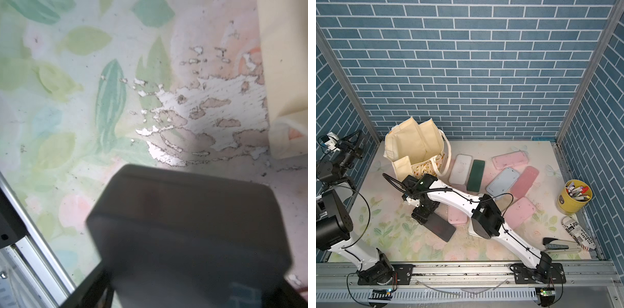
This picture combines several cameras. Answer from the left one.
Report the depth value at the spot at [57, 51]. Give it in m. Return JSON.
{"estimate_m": 0.14}

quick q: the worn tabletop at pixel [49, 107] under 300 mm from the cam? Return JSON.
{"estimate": true}

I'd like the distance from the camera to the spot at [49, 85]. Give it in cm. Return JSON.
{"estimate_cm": 15}

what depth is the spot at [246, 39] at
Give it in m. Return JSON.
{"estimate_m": 0.10}

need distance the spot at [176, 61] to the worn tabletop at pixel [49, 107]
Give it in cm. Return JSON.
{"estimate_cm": 11}

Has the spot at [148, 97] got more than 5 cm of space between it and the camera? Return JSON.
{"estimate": true}

